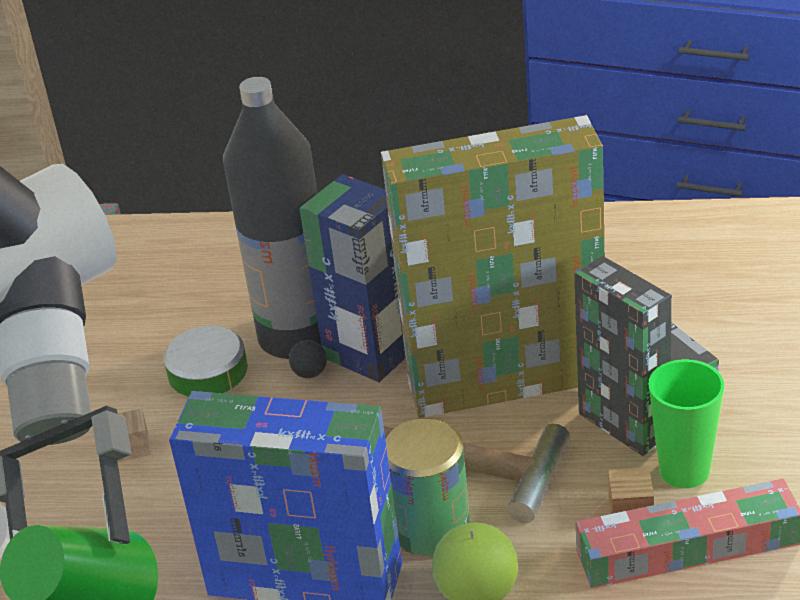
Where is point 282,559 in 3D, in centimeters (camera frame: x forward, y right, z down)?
(140.2, -10.2, 22.6)

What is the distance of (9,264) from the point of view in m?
1.210

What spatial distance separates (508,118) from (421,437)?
2.383 metres

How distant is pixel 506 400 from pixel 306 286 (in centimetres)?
23.6

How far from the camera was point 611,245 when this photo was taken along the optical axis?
1811 millimetres

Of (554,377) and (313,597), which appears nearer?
(313,597)

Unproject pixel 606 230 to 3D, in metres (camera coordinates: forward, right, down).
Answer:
(1.834, 0.236, -0.079)

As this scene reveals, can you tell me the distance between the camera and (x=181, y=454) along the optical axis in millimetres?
1344

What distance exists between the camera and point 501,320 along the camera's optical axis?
5.110 ft

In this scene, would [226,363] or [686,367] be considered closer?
[686,367]

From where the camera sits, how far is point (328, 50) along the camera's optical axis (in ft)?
13.355

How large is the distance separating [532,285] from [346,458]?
1.058ft

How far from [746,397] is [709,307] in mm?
145

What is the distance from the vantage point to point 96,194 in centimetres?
365.3

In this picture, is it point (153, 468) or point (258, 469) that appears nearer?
point (258, 469)

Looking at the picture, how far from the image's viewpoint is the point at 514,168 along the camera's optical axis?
1452 mm

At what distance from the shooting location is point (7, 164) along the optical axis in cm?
253.9
